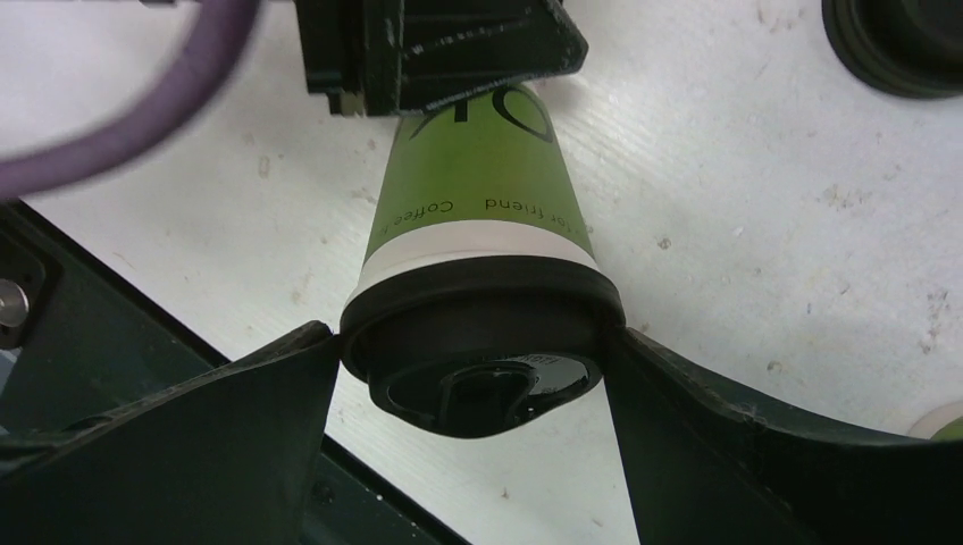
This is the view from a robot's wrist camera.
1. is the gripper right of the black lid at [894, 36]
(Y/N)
N
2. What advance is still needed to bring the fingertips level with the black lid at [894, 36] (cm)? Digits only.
10.7
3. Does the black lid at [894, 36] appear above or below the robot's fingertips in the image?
above
